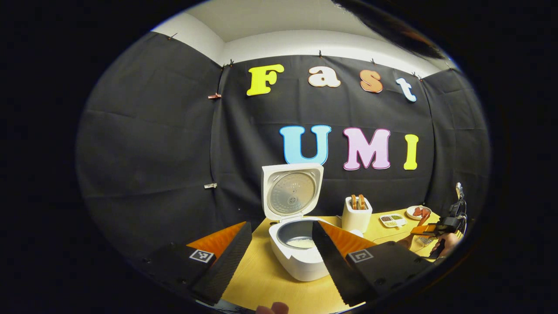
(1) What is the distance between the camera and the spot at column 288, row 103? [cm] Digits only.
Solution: 88.0
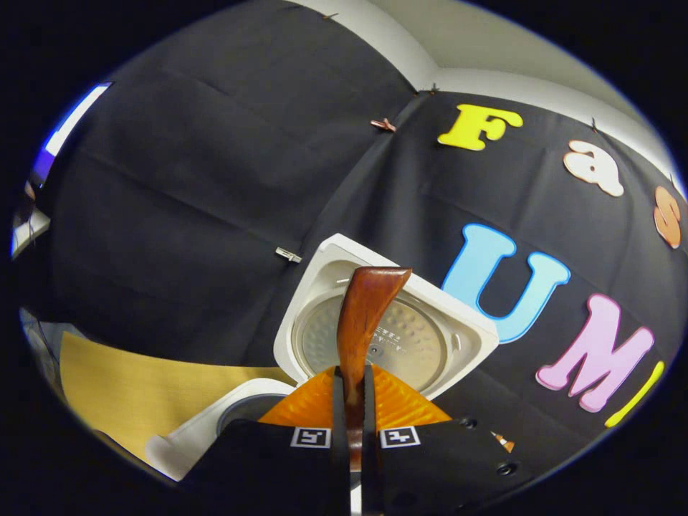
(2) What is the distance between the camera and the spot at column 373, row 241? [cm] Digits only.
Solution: 76.4
